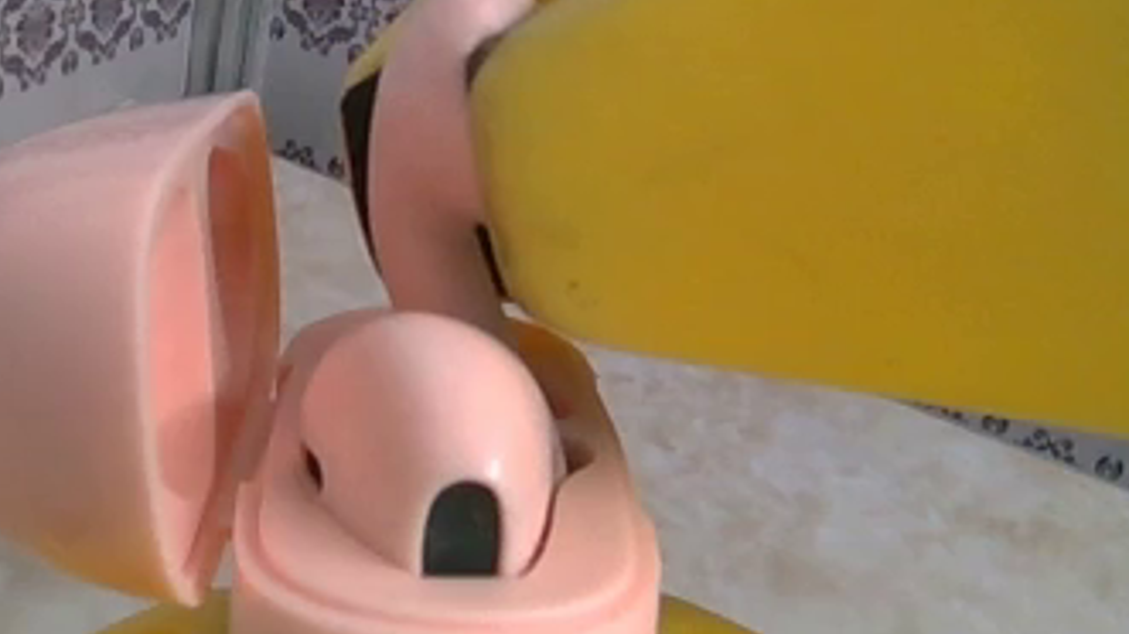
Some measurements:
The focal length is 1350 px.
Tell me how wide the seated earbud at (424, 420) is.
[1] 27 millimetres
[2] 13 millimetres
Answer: [2]
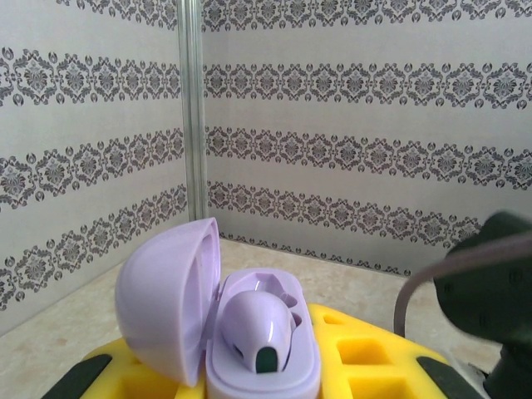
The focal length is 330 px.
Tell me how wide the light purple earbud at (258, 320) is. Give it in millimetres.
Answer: 15 millimetres
